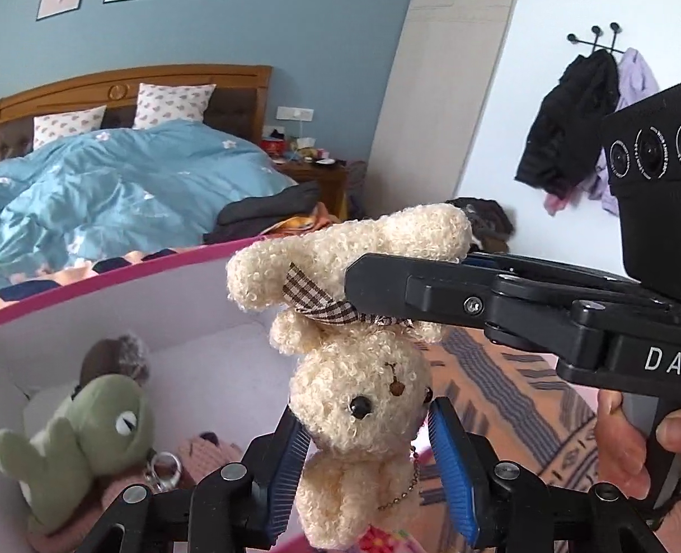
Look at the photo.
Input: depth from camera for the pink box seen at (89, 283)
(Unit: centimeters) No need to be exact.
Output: The camera is 23 cm from the pink box seen at (89, 283).
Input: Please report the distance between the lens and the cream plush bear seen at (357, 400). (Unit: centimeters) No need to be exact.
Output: That's 10 cm.
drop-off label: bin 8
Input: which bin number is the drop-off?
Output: The drop-off is bin 8.
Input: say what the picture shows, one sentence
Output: A black gripper holds a cream plush toy upside down near a pink-rimmed bin of soft toys in a bedroom.
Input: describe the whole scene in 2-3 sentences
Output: A fluffy cream plush with a checkered ribbon is in the gripper in the foreground, with a pink-rimmed bin holding a green plush and other soft toys beside it. Behind that is a bed with blue bedding and two patterned pillows, next to a cluttered wooden nightstand. Coats hang from wall hooks on the right, and a hand is visible at the right edge.
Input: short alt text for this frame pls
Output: Gripper holding plush toy in bedroom
